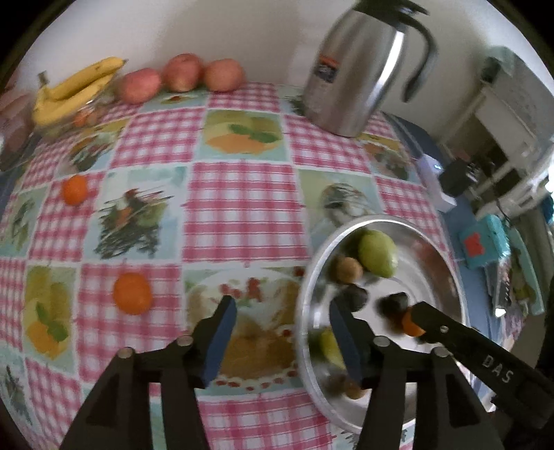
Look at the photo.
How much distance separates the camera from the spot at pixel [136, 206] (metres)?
0.183 metres
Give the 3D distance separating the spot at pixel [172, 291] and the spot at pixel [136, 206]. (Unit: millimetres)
101 millimetres
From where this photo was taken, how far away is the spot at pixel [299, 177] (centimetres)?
24.0 centimetres
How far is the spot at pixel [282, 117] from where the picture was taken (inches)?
11.2 inches
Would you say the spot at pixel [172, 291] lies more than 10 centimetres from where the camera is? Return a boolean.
true
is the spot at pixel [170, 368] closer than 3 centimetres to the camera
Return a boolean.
false
